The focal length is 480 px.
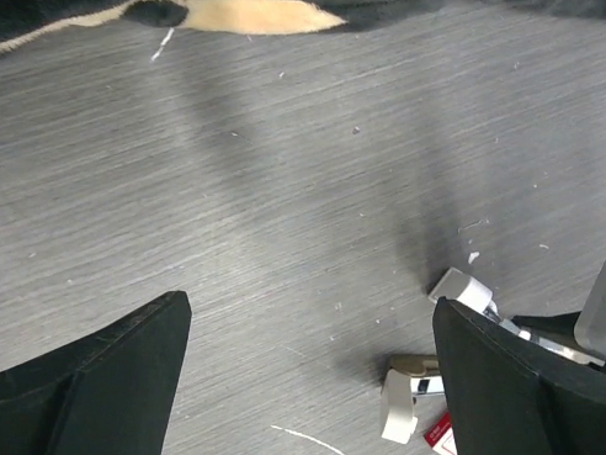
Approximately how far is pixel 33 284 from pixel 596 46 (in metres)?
0.380

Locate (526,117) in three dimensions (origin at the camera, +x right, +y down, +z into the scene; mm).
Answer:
(151, -74, 323)

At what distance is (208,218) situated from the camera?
10.74 inches

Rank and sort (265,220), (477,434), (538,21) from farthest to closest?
1. (538,21)
2. (265,220)
3. (477,434)

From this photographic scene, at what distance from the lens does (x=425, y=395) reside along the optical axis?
1.104 ft

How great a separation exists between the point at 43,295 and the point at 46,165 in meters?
0.068

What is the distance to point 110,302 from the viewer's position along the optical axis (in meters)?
0.268

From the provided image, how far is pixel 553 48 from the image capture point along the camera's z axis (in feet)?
1.034

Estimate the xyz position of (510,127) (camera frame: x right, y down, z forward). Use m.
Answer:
(0.139, -0.067, 0.321)

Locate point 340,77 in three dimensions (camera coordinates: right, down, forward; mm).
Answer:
(21, -84, 275)

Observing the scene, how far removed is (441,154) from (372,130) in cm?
5.3

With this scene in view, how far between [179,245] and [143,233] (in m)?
0.020

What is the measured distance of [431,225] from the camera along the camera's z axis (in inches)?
12.68

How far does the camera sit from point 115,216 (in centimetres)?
25.7

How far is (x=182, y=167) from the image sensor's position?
261mm

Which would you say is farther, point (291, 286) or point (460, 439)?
point (291, 286)

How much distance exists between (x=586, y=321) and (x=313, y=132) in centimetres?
16.9

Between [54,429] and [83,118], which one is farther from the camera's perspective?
[83,118]

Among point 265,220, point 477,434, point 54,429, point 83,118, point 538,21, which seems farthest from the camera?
point 538,21

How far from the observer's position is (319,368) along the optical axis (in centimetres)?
32.4

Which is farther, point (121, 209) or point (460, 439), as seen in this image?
point (121, 209)

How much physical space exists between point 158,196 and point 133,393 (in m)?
0.170

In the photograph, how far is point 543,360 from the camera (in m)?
0.091
